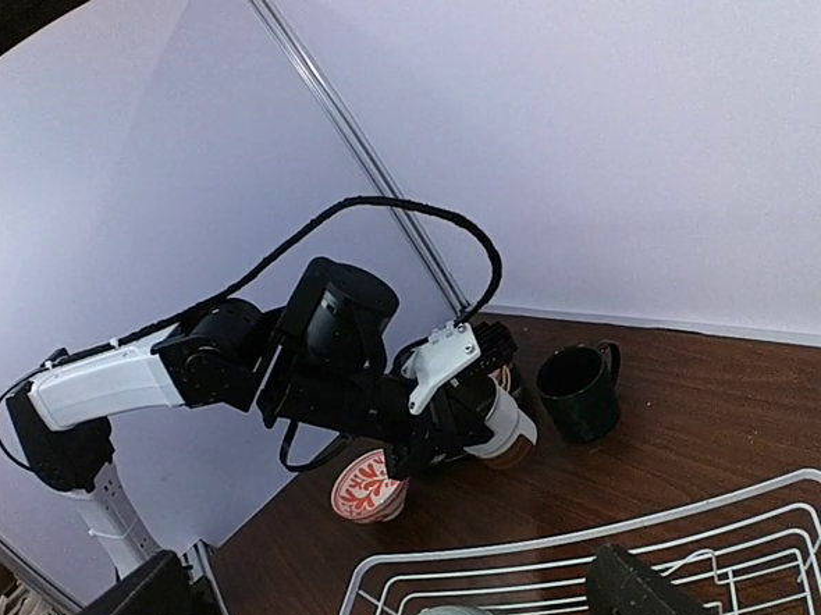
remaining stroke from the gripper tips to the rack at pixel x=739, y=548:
5.4 inches.
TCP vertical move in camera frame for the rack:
Down.
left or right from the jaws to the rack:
Right.
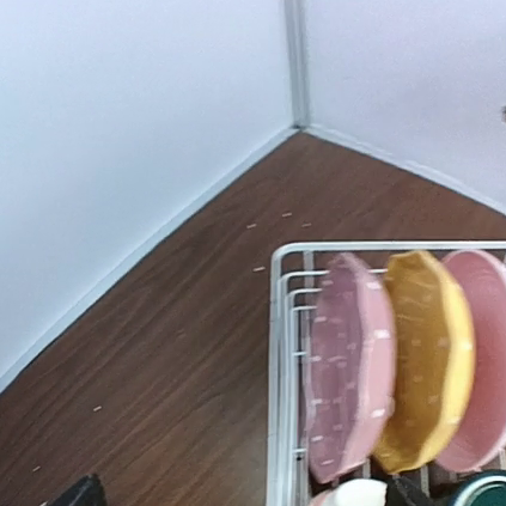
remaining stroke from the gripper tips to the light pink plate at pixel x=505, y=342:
6.1 inches.
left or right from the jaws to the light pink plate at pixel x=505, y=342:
Right.
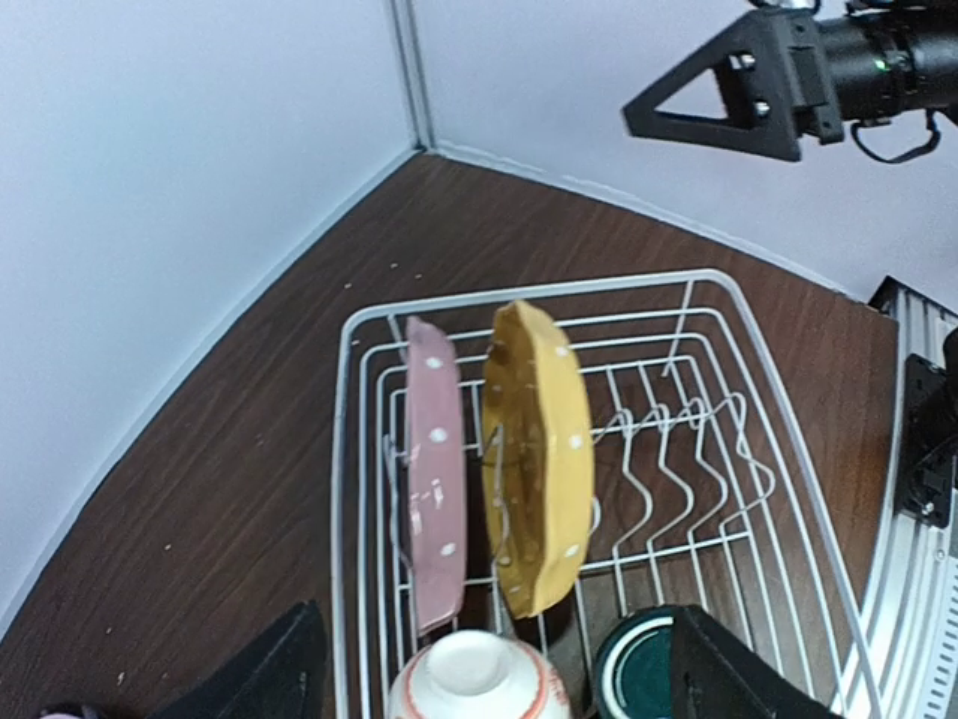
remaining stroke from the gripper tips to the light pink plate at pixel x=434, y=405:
5.6 inches.
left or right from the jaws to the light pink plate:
Left.
